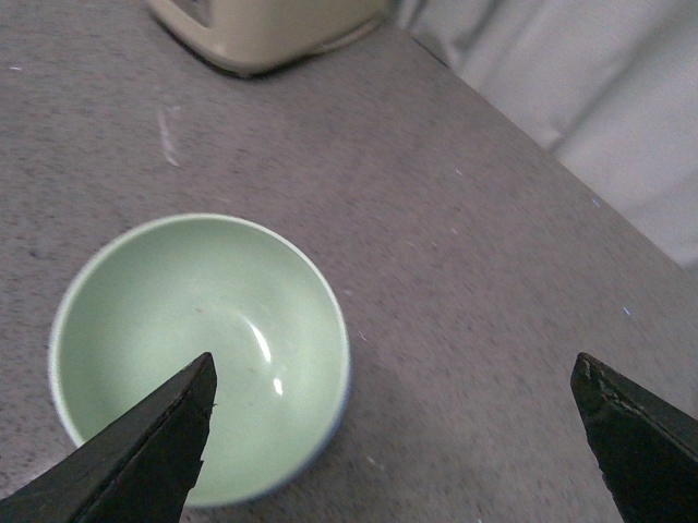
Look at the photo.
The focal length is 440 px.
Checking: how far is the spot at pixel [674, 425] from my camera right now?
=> 0.074 m
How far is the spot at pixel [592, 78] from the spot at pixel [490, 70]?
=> 0.114 m
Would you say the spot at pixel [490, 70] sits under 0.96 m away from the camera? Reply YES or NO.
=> YES
